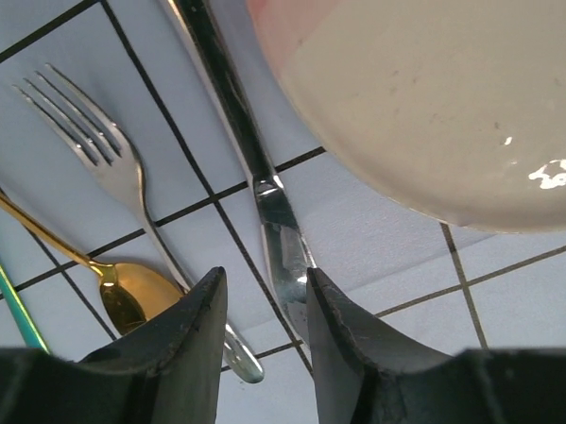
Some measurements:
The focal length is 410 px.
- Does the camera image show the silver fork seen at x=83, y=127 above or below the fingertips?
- The silver fork seen at x=83, y=127 appears above the fingertips in the camera image.
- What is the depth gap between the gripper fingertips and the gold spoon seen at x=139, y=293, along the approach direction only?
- Around 0.4 in forward.
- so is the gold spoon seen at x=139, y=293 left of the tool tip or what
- yes
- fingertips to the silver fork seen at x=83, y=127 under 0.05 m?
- no
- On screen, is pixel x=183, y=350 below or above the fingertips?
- Pixel x=183, y=350 appears below the fingertips in the image.
